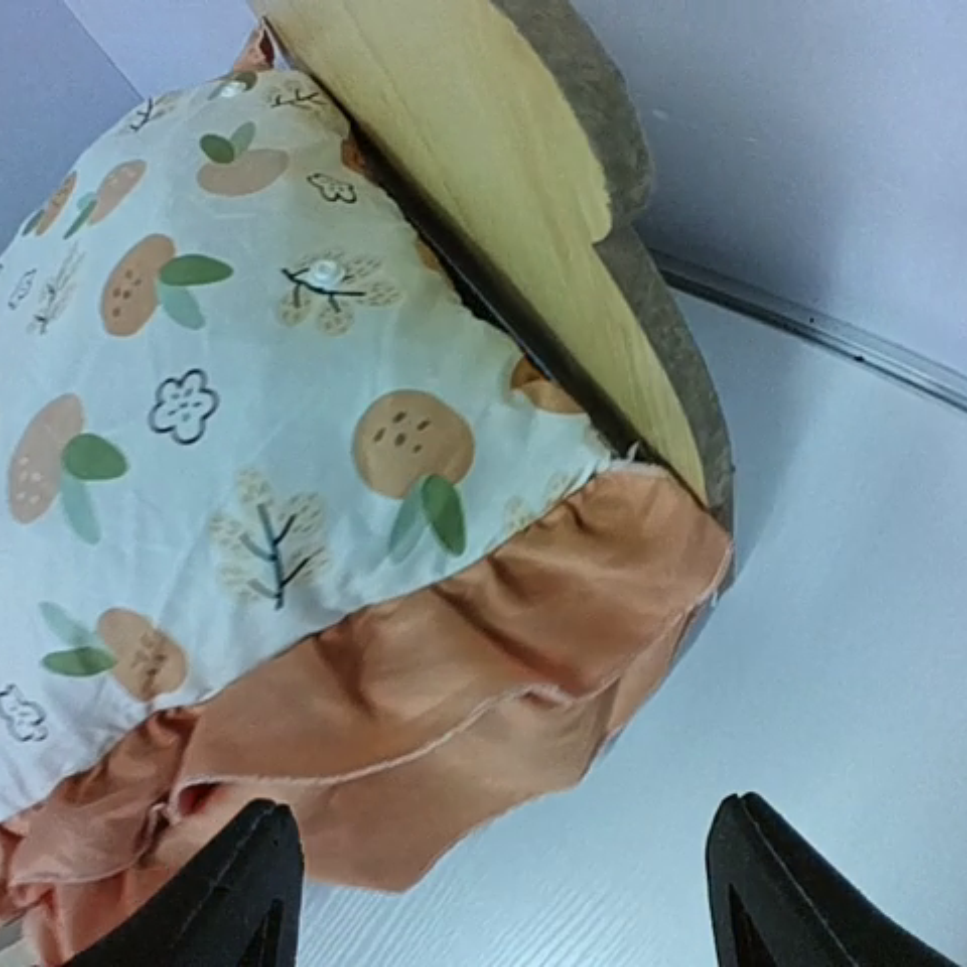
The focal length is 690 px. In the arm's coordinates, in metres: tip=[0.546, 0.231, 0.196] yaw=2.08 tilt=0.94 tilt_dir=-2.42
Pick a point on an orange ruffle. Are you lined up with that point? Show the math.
Orange ruffle: pixel (468, 696)
Going straight down, the gripper lands at: (638, 804)
Offset right in the picture ≈ -0.035 m
Offset up in the picture ≈ 0.034 m
Picture right, in the arm's axes = (cos(yaw), sin(yaw)) = (cos(2.08), sin(2.08)) = (-0.487, 0.873)
Picture up, in the arm's axes = (-sin(yaw), cos(yaw)) = (-0.873, -0.487)
Move = offset right * picture right + offset up * picture up = -0.035 * (-0.487, 0.873) + 0.034 * (-0.873, -0.487) = (-0.013, -0.047) m
Target = tip + move = (0.546, 0.231) + (-0.013, -0.047) = (0.533, 0.184) m
Distance to move = sqrt((-0.013)^2 + (-0.047)^2) = 0.049 m
Lined up (within 0.02 m)? 0.049 >= 0.02, so no
